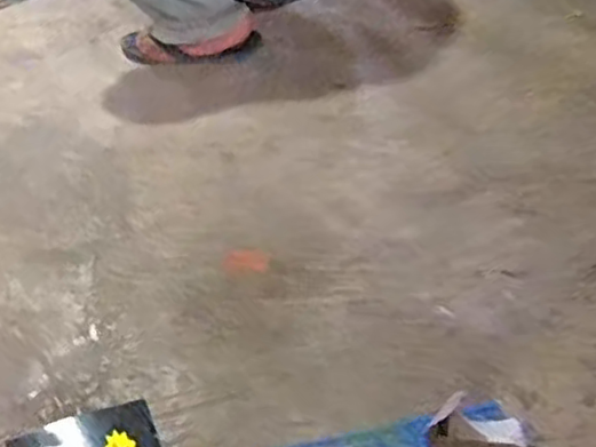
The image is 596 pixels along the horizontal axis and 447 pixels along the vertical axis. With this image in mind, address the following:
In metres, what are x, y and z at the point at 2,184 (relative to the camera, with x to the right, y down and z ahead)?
(-0.442, -0.058, 1.109)

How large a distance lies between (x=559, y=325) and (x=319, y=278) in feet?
0.899

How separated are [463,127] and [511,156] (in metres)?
0.102

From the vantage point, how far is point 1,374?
2.808 ft

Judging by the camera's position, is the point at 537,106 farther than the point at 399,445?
Yes

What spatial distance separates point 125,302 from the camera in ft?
3.075

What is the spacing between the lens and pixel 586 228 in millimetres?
1018

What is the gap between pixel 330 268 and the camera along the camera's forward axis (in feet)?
3.173

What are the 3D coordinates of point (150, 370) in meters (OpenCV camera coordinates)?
(-0.167, 0.166, 0.866)

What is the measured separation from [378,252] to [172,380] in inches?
12.00

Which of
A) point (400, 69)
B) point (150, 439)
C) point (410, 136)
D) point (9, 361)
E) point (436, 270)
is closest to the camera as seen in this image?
point (150, 439)

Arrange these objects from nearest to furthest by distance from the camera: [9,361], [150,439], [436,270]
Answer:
[150,439], [9,361], [436,270]

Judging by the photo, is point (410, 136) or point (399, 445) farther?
point (410, 136)

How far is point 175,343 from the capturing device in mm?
894

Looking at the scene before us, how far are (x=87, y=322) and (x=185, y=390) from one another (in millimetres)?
158

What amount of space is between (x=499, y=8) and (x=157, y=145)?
0.687 meters

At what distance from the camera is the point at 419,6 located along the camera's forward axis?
1.419m

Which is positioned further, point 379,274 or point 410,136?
point 410,136

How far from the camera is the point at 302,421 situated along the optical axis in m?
0.823

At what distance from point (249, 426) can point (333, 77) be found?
711 millimetres

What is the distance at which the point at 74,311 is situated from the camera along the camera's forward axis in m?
0.929

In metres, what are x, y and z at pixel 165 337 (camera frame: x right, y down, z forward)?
(-0.156, 0.133, 0.898)

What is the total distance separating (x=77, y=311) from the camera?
3.048 ft
